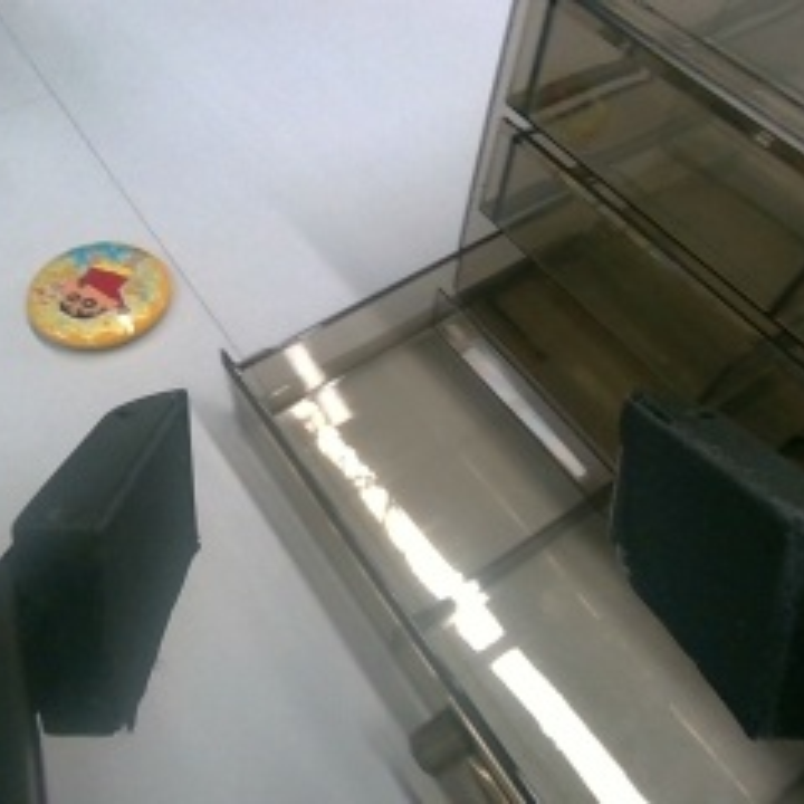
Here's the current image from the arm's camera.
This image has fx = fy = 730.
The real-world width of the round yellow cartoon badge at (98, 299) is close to 43 mm.
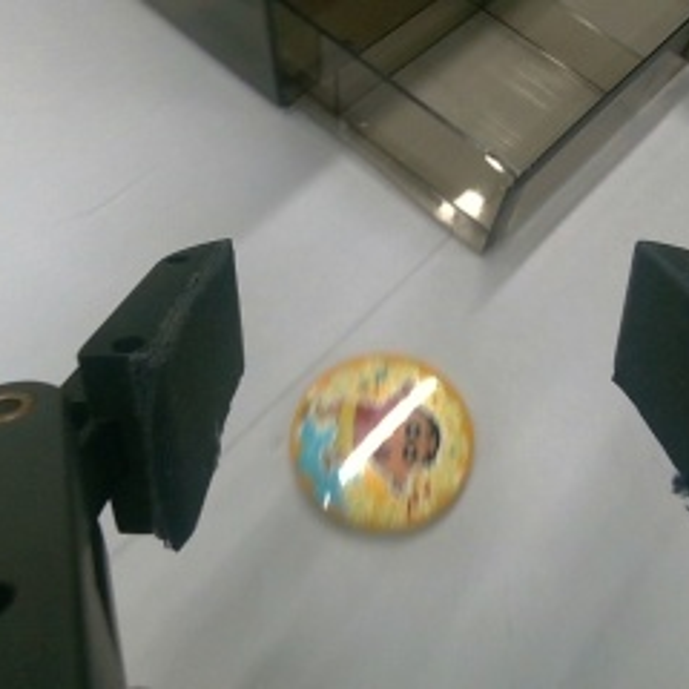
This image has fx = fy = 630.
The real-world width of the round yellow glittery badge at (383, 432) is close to 43 mm.
